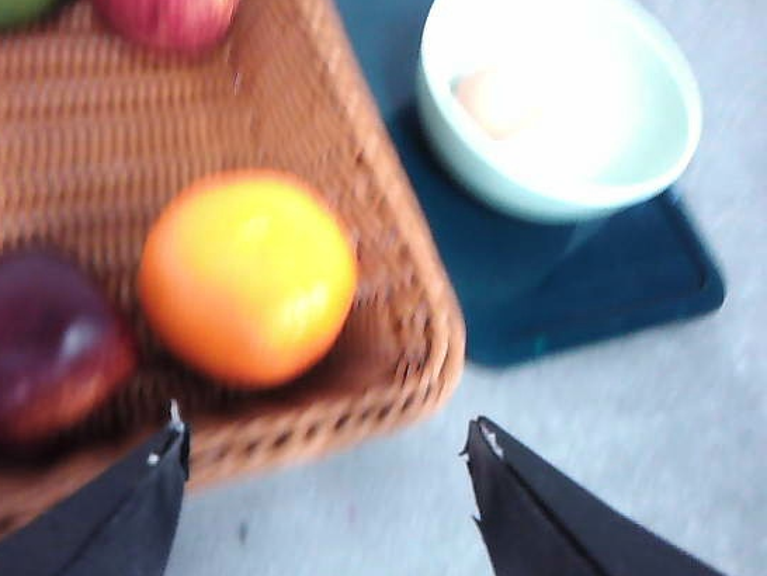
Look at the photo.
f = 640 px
**Question:** What width must the gripper clear to close on the orange? Reply in plain English.
**Answer:** It measures about 0.07 meters.

**Question:** Which one is closer to the lens, the dark red apple at column 23, row 349 or the bowl, in this image? Reply in plain English.
**Answer:** The dark red apple is nearer.

